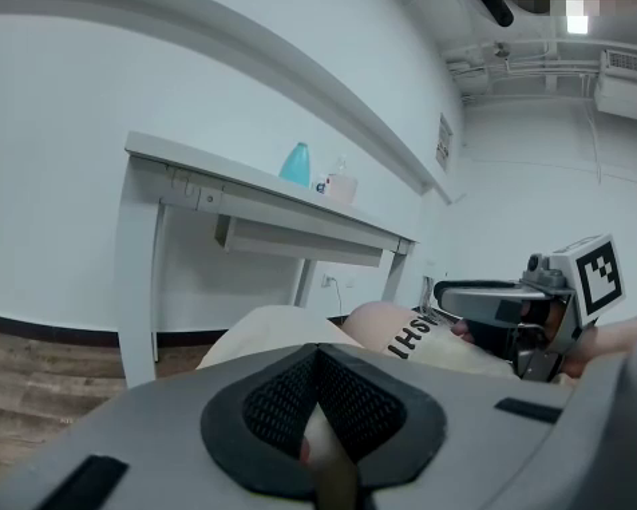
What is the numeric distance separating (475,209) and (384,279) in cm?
163.7

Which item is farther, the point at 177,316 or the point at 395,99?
the point at 395,99

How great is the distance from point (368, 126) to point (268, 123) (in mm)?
740

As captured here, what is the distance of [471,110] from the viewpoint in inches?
84.63

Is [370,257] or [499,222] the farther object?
[499,222]

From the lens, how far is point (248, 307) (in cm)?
102.5

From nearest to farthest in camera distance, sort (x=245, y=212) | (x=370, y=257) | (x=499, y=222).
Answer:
1. (x=245, y=212)
2. (x=370, y=257)
3. (x=499, y=222)

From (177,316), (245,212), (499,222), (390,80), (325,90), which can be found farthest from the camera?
(499,222)

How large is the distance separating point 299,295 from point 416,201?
1.61 meters

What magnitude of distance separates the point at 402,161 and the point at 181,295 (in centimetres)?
186.9

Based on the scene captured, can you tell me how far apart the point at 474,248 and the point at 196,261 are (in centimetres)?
281.3

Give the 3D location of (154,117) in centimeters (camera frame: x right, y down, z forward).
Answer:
(-62.9, -52.5, 54.7)

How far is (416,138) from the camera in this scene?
1.44 meters

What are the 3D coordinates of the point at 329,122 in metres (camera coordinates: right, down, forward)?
(0.070, -0.785, 1.061)

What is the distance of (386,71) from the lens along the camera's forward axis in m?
1.04

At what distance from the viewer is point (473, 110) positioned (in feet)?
7.01

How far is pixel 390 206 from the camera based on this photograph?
1.64m

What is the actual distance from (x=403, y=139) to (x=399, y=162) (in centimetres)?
30.5

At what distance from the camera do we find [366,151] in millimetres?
1308

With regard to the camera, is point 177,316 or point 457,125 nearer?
point 177,316

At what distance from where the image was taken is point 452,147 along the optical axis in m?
2.06

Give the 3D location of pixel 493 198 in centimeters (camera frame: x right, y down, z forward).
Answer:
(219.3, -68.6, 202.6)

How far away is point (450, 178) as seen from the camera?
212.0cm
